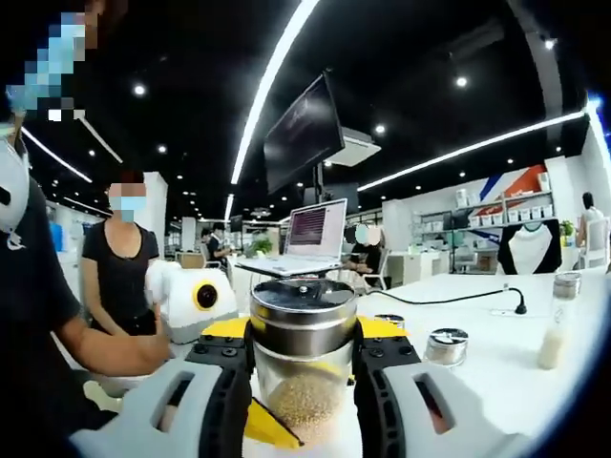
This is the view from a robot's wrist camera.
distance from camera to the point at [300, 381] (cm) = 7.7
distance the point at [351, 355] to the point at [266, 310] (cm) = 5.3
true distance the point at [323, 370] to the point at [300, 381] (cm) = 1.2
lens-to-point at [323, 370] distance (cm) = 7.9
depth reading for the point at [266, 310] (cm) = 8.5
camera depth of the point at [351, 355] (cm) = 9.0
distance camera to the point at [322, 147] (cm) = 67.6
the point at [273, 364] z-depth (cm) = 8.2
